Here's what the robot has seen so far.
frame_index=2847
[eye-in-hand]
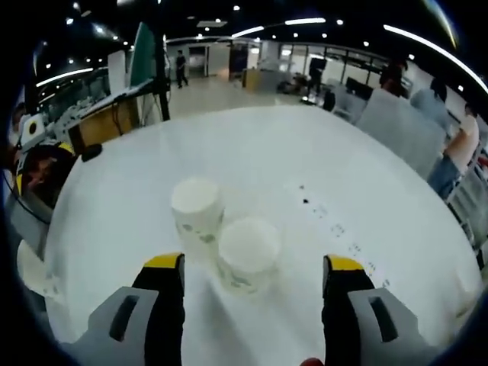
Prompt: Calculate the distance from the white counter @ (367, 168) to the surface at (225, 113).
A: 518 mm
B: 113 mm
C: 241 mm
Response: A: 518 mm

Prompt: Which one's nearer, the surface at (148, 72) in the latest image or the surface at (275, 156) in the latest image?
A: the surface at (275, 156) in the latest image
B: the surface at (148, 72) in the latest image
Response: A: the surface at (275, 156) in the latest image

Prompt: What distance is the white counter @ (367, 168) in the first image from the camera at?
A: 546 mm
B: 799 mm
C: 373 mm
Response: C: 373 mm

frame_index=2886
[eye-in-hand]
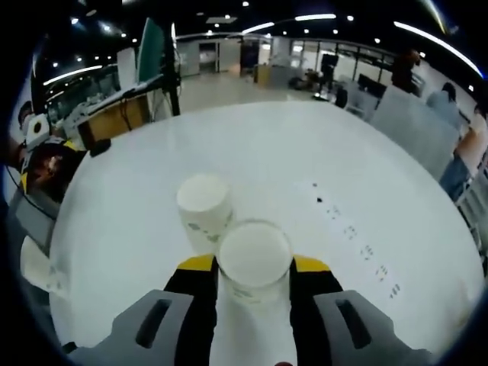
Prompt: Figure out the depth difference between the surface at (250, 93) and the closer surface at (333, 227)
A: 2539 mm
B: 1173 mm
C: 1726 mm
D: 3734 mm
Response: D: 3734 mm

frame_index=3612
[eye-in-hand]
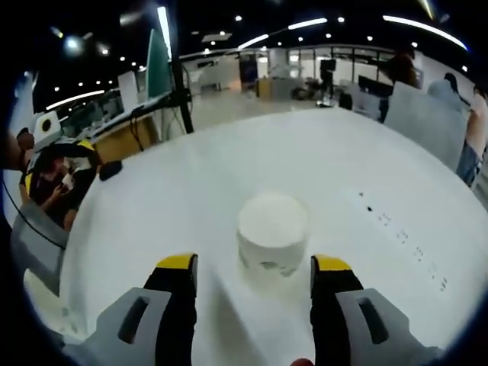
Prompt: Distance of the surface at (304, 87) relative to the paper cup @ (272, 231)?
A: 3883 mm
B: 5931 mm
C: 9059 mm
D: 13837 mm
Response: B: 5931 mm

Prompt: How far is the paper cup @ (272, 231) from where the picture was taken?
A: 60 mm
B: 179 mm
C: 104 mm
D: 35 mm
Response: C: 104 mm

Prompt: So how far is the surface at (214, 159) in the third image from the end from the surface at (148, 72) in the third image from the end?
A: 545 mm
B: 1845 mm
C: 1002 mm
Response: A: 545 mm

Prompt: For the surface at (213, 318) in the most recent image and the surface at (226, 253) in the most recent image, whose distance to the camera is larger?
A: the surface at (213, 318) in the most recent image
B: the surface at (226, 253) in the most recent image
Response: B: the surface at (226, 253) in the most recent image

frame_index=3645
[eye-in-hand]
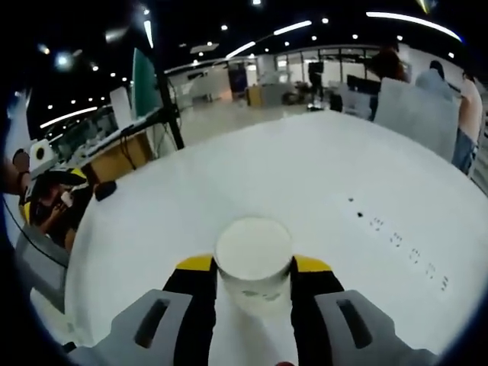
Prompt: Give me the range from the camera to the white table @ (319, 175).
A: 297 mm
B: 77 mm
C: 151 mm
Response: A: 297 mm

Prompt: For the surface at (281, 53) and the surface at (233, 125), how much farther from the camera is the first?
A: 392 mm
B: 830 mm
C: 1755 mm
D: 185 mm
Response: B: 830 mm

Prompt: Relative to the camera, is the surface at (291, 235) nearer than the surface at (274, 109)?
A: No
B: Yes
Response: B: Yes

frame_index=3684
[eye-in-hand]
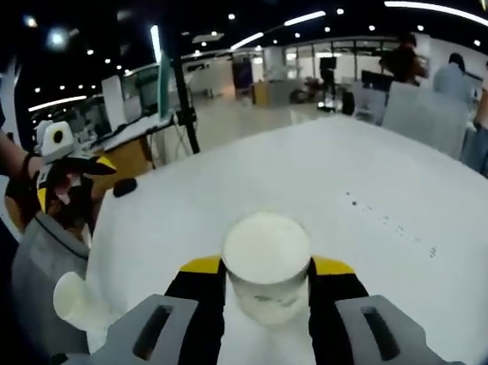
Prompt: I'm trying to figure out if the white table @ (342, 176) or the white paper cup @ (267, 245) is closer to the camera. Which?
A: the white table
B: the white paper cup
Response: B: the white paper cup

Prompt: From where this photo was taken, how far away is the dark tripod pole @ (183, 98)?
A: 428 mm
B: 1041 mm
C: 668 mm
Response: C: 668 mm

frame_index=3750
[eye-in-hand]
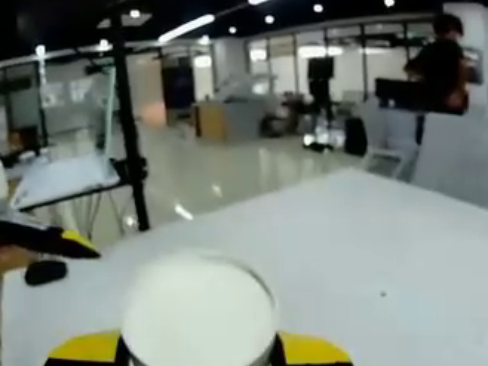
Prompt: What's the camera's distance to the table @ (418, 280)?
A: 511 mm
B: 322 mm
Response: A: 511 mm

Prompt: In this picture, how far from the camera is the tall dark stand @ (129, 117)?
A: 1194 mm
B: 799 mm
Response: B: 799 mm

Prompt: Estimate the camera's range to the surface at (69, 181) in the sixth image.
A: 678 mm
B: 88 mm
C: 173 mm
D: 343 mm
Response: A: 678 mm

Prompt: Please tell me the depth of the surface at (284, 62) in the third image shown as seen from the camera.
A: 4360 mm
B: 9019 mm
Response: A: 4360 mm

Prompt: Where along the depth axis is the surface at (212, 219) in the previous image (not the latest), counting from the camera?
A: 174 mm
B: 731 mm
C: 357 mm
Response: C: 357 mm

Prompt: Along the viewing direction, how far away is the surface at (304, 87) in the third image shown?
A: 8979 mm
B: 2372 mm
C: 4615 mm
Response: C: 4615 mm

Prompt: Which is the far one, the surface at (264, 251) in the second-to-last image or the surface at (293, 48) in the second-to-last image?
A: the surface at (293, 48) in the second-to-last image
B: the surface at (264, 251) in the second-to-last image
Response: A: the surface at (293, 48) in the second-to-last image

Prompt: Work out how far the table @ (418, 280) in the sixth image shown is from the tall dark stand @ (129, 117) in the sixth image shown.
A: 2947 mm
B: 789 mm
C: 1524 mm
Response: B: 789 mm

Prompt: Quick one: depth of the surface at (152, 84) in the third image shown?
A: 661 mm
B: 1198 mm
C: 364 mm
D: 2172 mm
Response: C: 364 mm

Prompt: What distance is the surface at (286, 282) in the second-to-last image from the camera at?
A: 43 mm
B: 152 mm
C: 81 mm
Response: C: 81 mm

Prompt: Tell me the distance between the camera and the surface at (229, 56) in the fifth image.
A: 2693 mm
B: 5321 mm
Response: B: 5321 mm

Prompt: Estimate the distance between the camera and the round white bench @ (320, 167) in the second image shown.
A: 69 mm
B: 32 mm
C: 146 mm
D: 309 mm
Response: D: 309 mm

